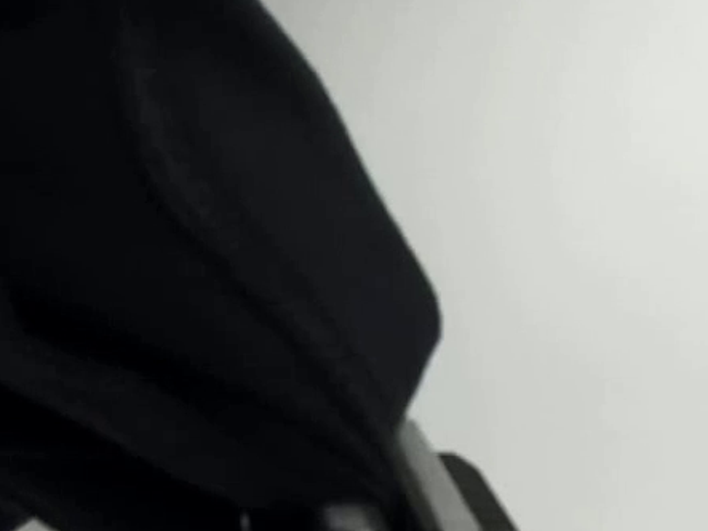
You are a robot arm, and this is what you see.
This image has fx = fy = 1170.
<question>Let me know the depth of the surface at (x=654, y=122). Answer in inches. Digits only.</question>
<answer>36.5</answer>
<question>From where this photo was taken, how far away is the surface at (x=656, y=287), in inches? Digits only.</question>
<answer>35.9</answer>
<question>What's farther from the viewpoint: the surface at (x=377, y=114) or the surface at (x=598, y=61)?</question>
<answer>surface at (x=377, y=114)</answer>
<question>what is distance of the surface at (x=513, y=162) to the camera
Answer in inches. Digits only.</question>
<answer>39.6</answer>
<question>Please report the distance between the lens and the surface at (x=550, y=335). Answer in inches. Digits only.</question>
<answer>38.1</answer>
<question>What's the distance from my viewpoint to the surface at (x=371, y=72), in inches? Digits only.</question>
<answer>44.0</answer>
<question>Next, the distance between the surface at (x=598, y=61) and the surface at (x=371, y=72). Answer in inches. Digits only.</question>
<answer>9.1</answer>
